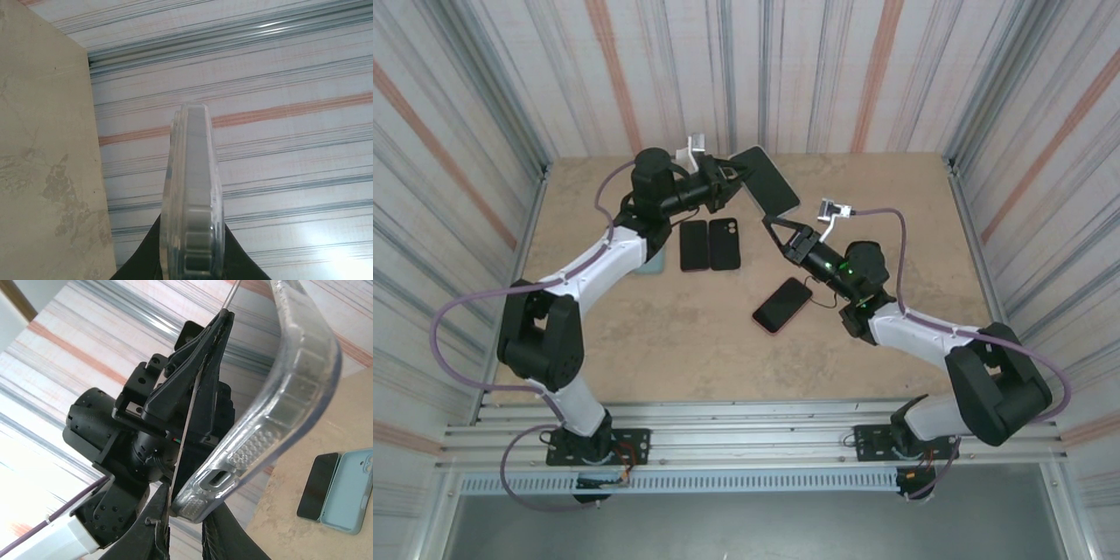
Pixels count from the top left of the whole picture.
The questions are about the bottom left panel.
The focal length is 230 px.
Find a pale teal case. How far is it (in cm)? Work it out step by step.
Location: (349, 490)
Endpoints: (339, 530), (360, 450)
Size in the image = sqrt((360 - 339)**2 + (530 - 450)**2) = 83 px
Physical size ~ 15.1 cm
Depth = focal length * physical size / size in the image = 230 * 15.1 / 83 = 41.8 cm
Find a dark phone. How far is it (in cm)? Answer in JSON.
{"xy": [317, 486], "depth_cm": 46.7}
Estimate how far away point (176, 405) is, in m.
0.16
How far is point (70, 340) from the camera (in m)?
0.78
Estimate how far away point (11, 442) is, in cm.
69.1
